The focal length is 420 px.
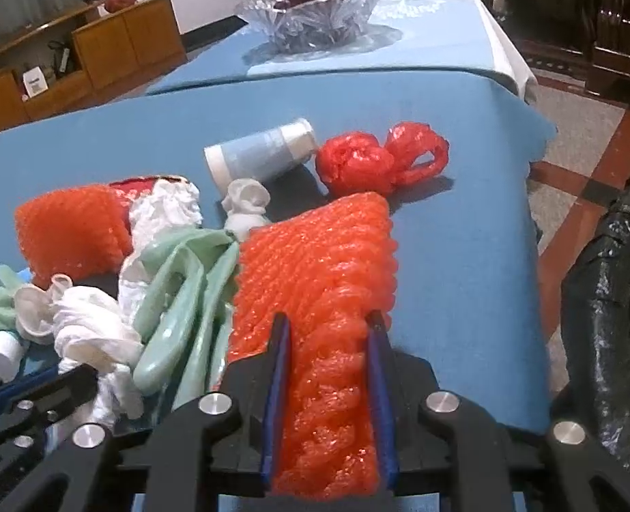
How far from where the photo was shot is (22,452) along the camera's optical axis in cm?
10.7

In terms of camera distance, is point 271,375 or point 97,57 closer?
point 271,375

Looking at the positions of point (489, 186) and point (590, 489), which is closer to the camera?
point (590, 489)

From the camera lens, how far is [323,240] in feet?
0.47

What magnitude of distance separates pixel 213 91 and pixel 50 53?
2.80 metres

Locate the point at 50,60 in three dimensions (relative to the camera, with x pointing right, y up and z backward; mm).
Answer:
(-1947, 1364, -2365)

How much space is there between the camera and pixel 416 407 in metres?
0.08

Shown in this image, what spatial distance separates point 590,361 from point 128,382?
19.6cm

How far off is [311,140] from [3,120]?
9.408ft

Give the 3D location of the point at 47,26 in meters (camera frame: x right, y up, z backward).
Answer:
(-1.840, 1.494, -2.095)

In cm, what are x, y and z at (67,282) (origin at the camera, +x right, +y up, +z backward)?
(-16.7, -2.2, -24.8)

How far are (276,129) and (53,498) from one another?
10.27 inches

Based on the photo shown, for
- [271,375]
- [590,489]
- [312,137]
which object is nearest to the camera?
[590,489]

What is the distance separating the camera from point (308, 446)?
0.10 metres

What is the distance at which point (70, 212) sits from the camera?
0.23 metres

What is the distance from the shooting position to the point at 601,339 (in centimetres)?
13.4

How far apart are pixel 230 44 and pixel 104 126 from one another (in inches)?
14.67

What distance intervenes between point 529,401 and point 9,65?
3241 millimetres

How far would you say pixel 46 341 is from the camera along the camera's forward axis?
23.1cm

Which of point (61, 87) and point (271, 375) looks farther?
point (61, 87)

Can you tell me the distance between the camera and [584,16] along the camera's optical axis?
52.09 inches

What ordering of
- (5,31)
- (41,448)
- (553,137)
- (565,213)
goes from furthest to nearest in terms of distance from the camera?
(5,31) → (565,213) → (553,137) → (41,448)

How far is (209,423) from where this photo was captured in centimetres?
7.5
